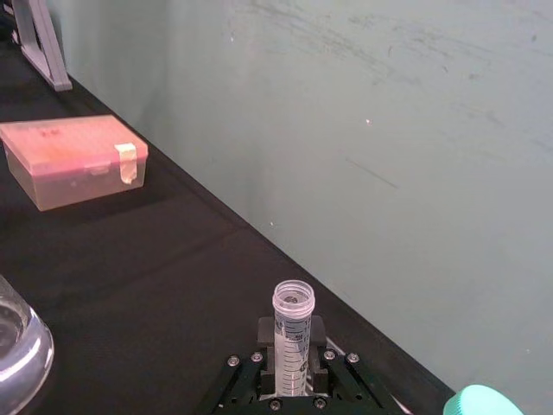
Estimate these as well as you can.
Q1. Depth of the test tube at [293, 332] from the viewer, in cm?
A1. 14.5 cm

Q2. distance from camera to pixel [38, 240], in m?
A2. 0.304 m

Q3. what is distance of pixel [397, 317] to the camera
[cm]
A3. 74.8 cm

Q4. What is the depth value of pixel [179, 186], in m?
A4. 0.425 m

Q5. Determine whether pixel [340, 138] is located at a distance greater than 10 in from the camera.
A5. yes

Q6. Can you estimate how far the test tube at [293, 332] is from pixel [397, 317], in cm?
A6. 68.4 cm

